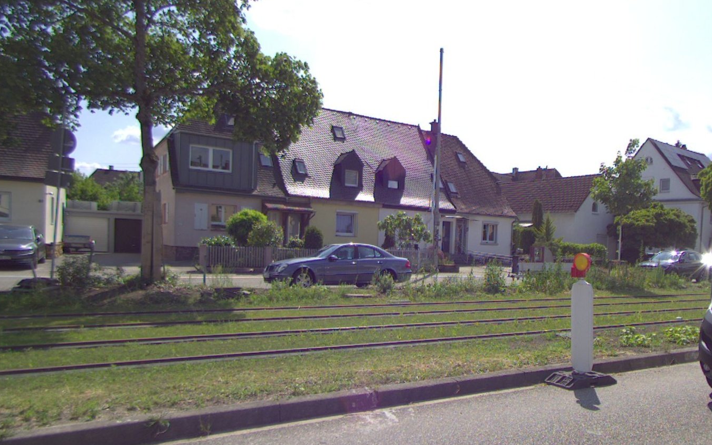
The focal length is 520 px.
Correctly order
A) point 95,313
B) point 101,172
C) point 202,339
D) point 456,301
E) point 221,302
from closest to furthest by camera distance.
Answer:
1. point 202,339
2. point 95,313
3. point 221,302
4. point 456,301
5. point 101,172

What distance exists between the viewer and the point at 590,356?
21.8ft

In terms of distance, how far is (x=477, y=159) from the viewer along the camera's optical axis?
39923 mm

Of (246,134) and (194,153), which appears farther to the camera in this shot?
(194,153)

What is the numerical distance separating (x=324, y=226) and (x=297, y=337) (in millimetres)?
22265

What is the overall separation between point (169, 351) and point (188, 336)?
1030 millimetres

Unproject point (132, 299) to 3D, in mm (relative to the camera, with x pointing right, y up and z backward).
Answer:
(-4871, -1641, -11852)

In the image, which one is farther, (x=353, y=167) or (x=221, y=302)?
(x=353, y=167)

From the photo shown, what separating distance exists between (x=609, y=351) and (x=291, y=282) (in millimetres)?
8817

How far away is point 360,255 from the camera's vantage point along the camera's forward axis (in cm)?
1627

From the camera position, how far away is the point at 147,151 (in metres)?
13.7

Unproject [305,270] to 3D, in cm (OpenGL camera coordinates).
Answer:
(-145, -135, -1538)

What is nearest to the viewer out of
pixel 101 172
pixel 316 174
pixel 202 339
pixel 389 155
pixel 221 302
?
pixel 202 339

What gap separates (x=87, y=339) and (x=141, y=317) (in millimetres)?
2164

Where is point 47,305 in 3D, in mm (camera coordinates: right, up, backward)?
(-6146, -1620, -10954)

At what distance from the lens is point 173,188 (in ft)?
87.8

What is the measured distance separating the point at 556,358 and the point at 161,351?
5290mm

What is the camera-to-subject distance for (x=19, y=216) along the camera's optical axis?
79.5ft

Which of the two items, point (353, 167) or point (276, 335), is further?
point (353, 167)

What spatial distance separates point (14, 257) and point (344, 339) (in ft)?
52.1

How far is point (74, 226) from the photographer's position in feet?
107

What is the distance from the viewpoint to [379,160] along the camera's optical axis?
34.2 metres

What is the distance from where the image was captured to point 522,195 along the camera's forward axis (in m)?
46.8
